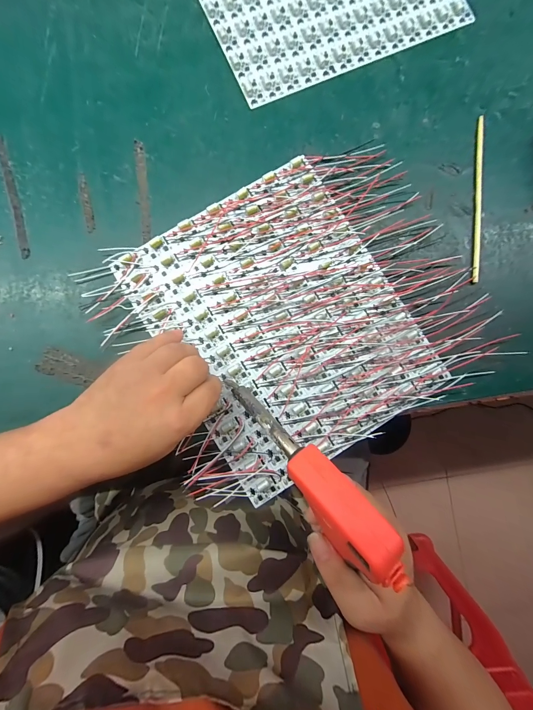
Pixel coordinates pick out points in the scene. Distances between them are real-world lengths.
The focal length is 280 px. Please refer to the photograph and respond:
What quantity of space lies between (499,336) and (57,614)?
1.477 feet

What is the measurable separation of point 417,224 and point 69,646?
45.3cm

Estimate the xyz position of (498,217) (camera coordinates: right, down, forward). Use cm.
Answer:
(26.1, -15.5, 31.2)

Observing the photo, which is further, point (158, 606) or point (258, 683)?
point (158, 606)

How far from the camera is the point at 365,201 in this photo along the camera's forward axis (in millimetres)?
305

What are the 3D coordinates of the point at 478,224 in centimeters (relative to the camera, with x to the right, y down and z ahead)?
(23.4, -14.4, 30.5)

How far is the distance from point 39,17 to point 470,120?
1.664 feet

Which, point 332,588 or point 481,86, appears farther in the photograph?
point 481,86

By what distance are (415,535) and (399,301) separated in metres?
1.135

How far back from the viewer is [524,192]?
1.035 ft

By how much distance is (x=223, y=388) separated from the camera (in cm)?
28.4

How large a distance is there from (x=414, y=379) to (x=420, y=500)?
4.245ft

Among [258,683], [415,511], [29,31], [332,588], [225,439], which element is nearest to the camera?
[258,683]

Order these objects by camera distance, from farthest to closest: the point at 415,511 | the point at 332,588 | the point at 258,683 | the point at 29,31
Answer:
the point at 415,511, the point at 29,31, the point at 332,588, the point at 258,683

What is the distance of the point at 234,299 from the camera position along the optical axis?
29.1 cm

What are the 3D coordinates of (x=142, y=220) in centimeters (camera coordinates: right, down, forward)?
(-13.3, -14.5, 29.7)

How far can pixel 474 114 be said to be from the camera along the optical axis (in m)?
0.323

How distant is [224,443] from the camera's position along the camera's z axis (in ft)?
0.920

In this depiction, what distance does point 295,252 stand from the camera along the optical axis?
29.6 cm

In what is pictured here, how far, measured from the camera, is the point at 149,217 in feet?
0.977

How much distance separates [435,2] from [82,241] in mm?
500

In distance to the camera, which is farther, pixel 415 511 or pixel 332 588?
pixel 415 511

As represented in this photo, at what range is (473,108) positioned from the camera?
12.76 inches
